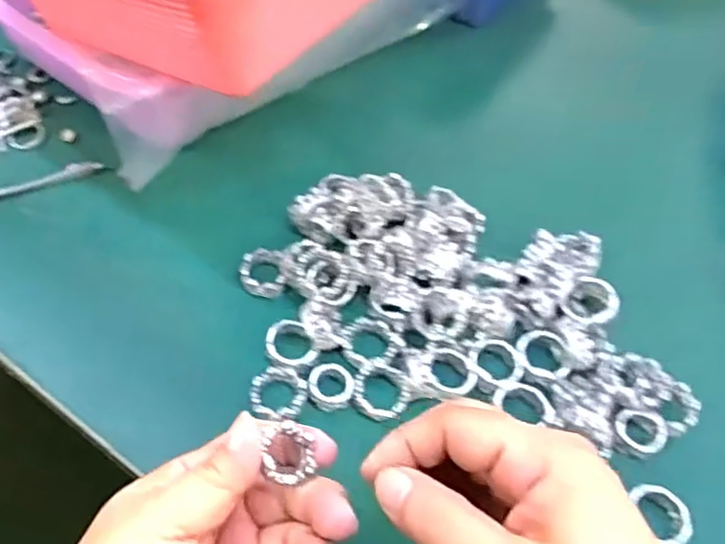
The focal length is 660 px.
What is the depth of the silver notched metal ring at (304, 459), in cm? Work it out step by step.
Edges: (290, 420), (290, 486)
Real size ~ 2.5 cm
Size in the image = 486 - 420 = 66 px
Depth = focal length * real size / size in the image = 660 * 2.5 / 66 = 25.0 cm
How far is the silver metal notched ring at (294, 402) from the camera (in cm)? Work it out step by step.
Edges: (248, 393), (307, 393)
Real size ~ 3.0 cm
Size in the image = 307 - 248 = 59 px
Depth = focal length * real size / size in the image = 660 * 3.0 / 59 = 33.6 cm
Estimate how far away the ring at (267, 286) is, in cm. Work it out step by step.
Edges: (263, 248), (263, 297)
Real size ~ 2.9 cm
Size in the image = 297 - 248 = 49 px
Depth = focal length * real size / size in the image = 660 * 2.9 / 49 = 39.1 cm
